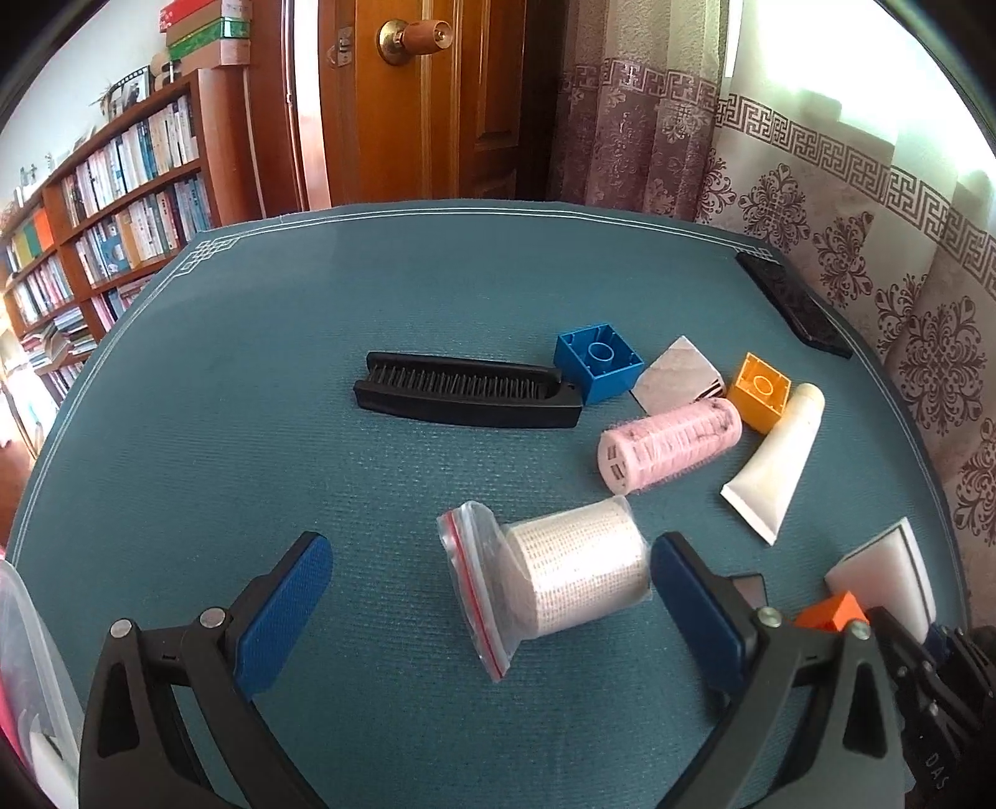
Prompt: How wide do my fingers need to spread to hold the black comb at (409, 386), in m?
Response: It's about 0.030 metres across.

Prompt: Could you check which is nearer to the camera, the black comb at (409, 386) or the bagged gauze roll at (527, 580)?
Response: The bagged gauze roll, it seems.

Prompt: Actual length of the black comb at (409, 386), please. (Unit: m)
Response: It comes to about 0.102 metres.

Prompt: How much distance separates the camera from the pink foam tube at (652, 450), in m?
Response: Somewhere near 0.138 metres.

